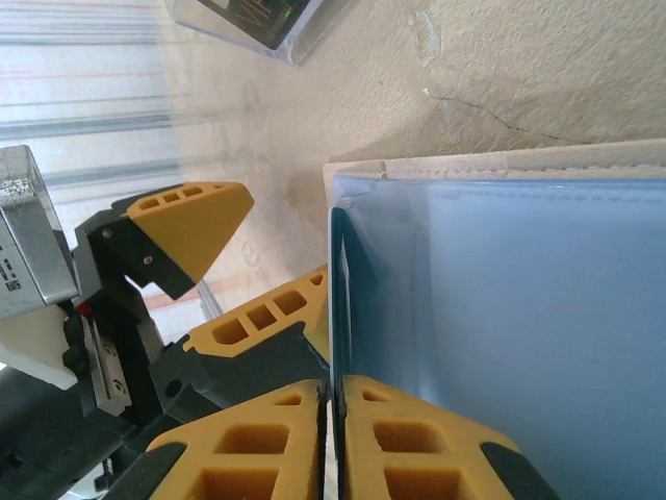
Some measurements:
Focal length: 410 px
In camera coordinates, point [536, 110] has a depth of 7.9 cm.
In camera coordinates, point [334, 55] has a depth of 14.2 cm.
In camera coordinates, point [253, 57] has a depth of 21.7 cm.
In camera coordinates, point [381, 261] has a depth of 12.6 cm.
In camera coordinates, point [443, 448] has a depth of 6.6 cm.
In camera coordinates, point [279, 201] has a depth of 22.9 cm.
